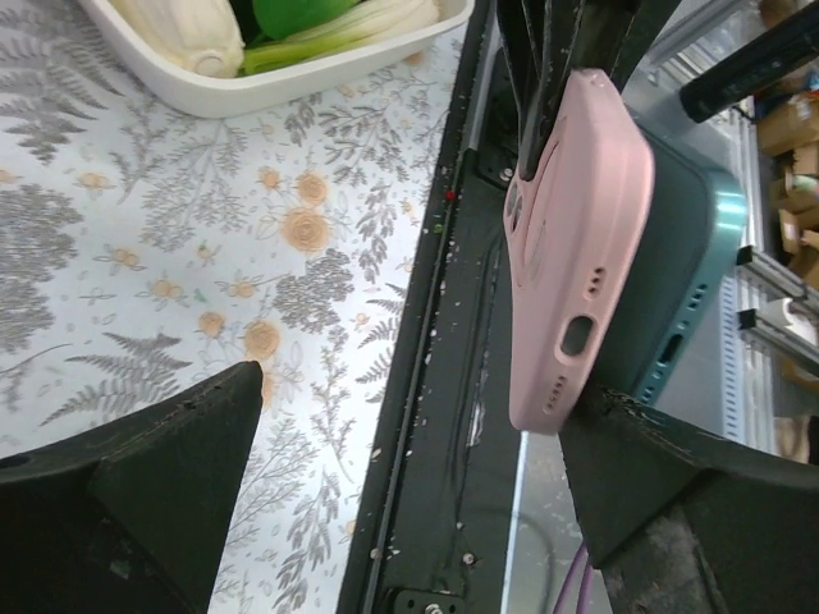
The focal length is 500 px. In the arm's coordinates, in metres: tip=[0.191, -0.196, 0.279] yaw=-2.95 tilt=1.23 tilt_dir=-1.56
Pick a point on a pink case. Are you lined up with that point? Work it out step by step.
Pink case: at (572, 220)
Spot straight below the gripper: (242, 435)
Gap right in the picture ≈ 0.003 m
Gap up in the picture ≈ 0.020 m
Picture right, in the arm's axes = (cos(yaw), sin(yaw)) = (cos(-2.95), sin(-2.95)) = (-0.982, -0.190)
Picture up, in the arm's axes = (-sin(yaw), cos(yaw)) = (0.190, -0.982)
Move = gap right · picture right + gap up · picture up = 0.003 · (-0.982, -0.190) + 0.020 · (0.190, -0.982) = (0.001, -0.020) m
Target = tip + move = (0.191, -0.196) + (0.001, -0.020) = (0.192, -0.216) m
Distance to move = √(0.001² + (-0.020)²) = 0.02002 m
Lined up (within 0.02 m)? 0.02002 ≥ 0.02, so no
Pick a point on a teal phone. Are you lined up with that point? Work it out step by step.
Teal phone: at (698, 216)
Spot straight below the gripper: (242, 435)
Gap right in the picture ≈ 0.018 m
Gap up in the picture ≈ 0.017 m
Picture right, in the arm's axes = (cos(yaw), sin(yaw)) = (cos(-2.95), sin(-2.95)) = (-0.982, -0.190)
Picture up, in the arm's axes = (-sin(yaw), cos(yaw)) = (0.190, -0.982)
Move = gap right · picture right + gap up · picture up = 0.018 · (-0.982, -0.190) + 0.017 · (0.190, -0.982) = (-0.014, -0.020) m
Target = tip + move = (0.191, -0.196) + (-0.014, -0.020) = (0.177, -0.216) m
Distance to move = √((-0.014)² + (-0.020)²) = 0.024 m
Lined up (within 0.02 m)? 0.024 ≥ 0.02, so no
